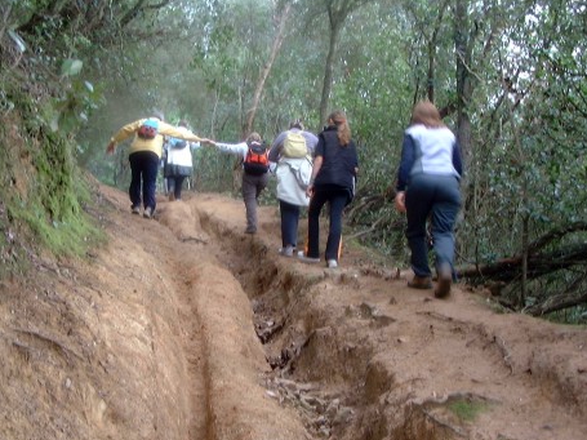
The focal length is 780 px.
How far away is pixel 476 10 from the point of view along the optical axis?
11.3 metres

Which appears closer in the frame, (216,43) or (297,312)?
(297,312)

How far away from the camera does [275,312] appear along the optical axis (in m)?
9.34

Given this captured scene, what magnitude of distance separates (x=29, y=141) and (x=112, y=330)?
2.00m

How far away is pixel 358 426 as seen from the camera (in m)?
5.48

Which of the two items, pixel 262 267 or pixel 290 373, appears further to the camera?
pixel 262 267

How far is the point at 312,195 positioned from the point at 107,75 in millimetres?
8004

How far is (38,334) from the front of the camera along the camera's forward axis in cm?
463

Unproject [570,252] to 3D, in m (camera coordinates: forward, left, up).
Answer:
(9.07, -3.25, -0.38)

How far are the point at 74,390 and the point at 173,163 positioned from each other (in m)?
14.1

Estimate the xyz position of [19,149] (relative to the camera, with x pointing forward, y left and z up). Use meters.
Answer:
(6.36, 2.18, 0.57)

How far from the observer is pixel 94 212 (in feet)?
33.2

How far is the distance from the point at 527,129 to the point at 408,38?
5.34 metres

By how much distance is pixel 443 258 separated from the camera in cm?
755

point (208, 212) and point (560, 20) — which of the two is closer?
point (560, 20)

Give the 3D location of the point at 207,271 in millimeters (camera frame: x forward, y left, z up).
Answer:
(9887, 1083, -648)

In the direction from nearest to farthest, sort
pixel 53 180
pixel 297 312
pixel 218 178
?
pixel 53 180 < pixel 297 312 < pixel 218 178

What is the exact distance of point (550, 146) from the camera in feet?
30.9

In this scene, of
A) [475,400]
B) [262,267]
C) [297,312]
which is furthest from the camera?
[262,267]

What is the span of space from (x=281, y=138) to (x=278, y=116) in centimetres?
1862

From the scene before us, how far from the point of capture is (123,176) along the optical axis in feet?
122

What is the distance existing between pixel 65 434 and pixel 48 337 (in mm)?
776

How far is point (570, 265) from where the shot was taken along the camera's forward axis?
9.03 m
